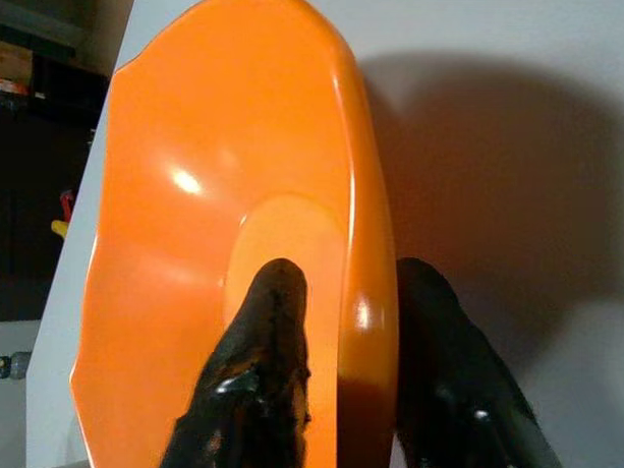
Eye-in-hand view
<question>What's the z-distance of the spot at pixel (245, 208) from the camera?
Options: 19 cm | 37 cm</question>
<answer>19 cm</answer>
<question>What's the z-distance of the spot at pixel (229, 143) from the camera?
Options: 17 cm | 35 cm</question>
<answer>17 cm</answer>
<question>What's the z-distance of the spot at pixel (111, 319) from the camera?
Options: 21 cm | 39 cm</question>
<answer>21 cm</answer>
